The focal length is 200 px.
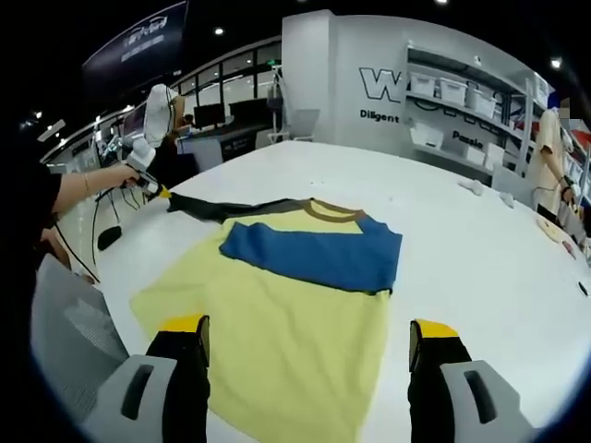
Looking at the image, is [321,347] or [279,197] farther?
[279,197]

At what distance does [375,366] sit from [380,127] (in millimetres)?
2690

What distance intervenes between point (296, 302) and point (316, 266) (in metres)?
0.07

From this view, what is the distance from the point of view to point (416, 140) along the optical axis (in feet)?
5.66

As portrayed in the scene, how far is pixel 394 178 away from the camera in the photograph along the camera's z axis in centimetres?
62.2

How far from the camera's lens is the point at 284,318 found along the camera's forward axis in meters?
0.22

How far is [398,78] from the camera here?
1.70m

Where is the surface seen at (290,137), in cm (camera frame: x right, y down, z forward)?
(-20.6, -122.3, 231.9)

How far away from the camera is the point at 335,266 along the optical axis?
11.44 inches

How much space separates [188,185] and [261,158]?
350mm

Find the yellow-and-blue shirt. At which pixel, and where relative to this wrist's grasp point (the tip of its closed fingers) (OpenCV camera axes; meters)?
(295, 305), offset (-0.025, 0.040, 0.112)

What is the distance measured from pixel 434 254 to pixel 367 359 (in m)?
0.24

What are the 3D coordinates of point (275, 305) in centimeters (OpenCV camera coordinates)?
(-4.0, 9.7, 23.9)

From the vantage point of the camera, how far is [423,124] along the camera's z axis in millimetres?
1649

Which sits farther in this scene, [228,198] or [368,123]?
[368,123]

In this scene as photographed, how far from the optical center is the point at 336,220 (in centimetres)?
39.5

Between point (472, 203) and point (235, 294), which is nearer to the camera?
point (235, 294)

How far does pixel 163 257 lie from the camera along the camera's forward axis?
0.999 feet
